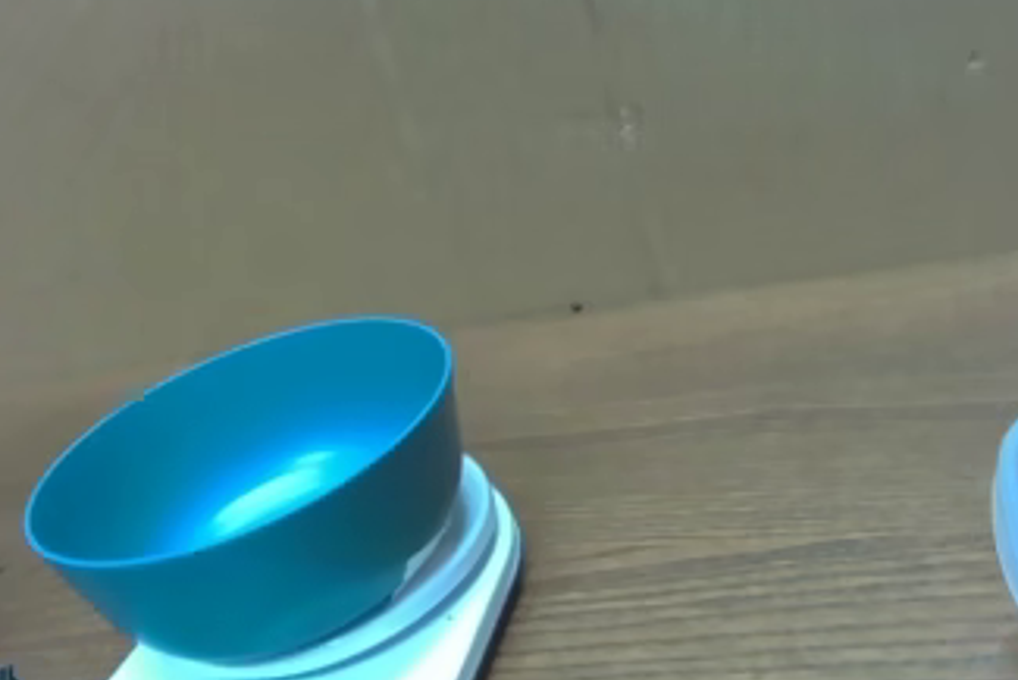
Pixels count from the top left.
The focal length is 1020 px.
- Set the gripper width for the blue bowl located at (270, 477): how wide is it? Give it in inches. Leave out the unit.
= 5.4
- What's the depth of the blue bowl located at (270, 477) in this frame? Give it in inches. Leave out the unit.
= 18.3
